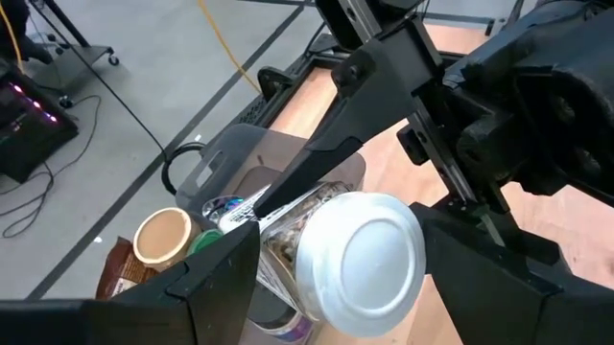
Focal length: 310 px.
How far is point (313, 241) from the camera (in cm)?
10.5
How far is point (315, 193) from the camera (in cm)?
13.3
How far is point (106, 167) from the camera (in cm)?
178.2
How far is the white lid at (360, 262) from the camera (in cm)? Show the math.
Real span ≈ 4.3 cm
Opposite edges: (298, 247), (422, 278)
Span in the image = √((422 − 298)² + (278 − 247)²) = 128 px
Distance = focal length × real span / span in the image = 310 × 4.3 / 128 = 10.4 cm
